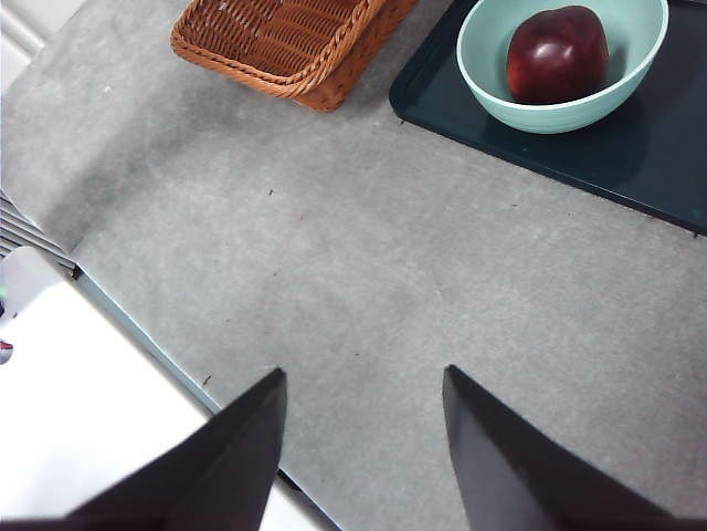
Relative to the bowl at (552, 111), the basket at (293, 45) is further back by 0.186m.
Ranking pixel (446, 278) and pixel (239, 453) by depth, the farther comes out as pixel (446, 278).
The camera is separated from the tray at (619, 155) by 0.315m.
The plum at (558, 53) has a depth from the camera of 0.293m.
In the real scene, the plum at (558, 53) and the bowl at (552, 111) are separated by 0.039m, point to point.
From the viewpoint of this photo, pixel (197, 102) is 0.502m away.
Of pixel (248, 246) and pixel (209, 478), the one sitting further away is pixel (248, 246).
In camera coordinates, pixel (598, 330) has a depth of 0.282m.
